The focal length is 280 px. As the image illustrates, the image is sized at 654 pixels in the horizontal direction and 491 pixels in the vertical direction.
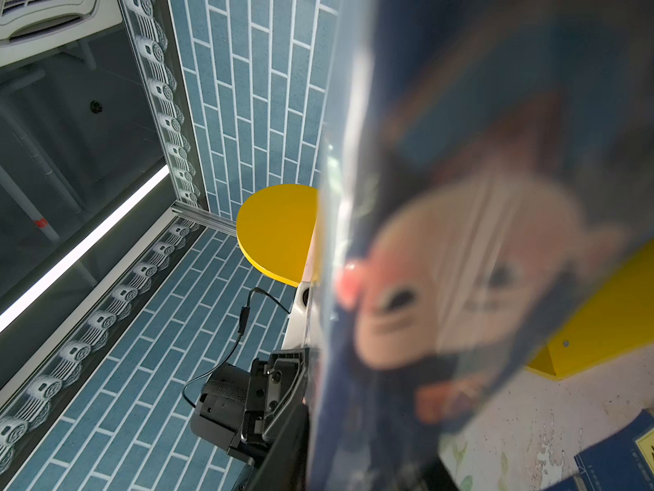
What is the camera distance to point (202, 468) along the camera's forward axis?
0.596 metres

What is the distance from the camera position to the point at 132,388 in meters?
0.666

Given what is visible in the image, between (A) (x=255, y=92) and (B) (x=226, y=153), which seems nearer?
(A) (x=255, y=92)

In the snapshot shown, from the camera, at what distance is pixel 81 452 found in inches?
23.02

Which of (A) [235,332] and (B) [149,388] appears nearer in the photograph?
(B) [149,388]

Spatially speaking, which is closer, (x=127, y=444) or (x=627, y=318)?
(x=627, y=318)

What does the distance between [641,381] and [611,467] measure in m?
0.097

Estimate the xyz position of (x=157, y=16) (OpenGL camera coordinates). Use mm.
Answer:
(-333, 423, -599)

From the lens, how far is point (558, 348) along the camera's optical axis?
15.40 inches

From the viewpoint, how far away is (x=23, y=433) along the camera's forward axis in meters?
0.592

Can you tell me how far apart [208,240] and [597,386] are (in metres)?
0.990

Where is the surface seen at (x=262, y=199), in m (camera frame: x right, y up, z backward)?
(-0.107, 0.071, -0.483)

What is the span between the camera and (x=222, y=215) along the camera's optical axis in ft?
3.211

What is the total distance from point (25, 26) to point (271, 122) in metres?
1.601

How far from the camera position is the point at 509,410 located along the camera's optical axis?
458 millimetres

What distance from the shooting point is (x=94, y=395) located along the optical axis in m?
0.645

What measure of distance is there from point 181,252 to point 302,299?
75.2cm

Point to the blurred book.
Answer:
[479,254]
